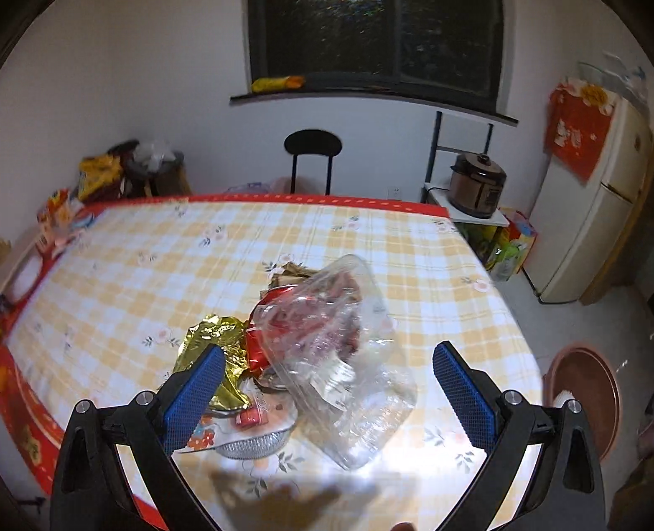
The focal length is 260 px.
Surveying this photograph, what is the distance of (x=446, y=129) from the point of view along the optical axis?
3.727ft

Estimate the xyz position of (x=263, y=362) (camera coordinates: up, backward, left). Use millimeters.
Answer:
(-92, -226, 60)

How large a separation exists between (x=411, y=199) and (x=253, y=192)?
913mm

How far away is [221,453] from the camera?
7.99 inches

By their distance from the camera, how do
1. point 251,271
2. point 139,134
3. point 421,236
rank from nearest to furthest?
point 251,271
point 421,236
point 139,134

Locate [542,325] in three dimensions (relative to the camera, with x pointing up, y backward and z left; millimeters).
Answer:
(-346, -1091, -1271)

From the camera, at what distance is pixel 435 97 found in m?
1.06

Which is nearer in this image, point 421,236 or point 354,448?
point 354,448

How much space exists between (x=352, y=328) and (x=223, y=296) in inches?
8.95

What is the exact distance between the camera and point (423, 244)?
449 mm

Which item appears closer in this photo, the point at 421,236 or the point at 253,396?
the point at 253,396

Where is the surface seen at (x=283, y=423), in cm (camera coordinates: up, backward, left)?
(-15.1, -21.1, 4.2)

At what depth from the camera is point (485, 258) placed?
1.29 m

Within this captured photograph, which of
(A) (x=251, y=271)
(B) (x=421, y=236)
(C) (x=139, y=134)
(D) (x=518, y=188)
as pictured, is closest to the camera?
(A) (x=251, y=271)

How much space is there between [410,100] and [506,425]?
1.38 metres

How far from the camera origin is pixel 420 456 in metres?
0.20

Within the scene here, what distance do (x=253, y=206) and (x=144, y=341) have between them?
370 millimetres

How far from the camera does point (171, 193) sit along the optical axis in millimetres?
1259

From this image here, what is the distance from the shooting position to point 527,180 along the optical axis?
126.3 centimetres

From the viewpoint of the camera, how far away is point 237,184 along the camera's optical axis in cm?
136.2

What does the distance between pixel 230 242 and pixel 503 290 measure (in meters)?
1.53

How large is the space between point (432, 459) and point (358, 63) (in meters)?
1.49

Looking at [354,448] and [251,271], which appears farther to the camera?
[251,271]
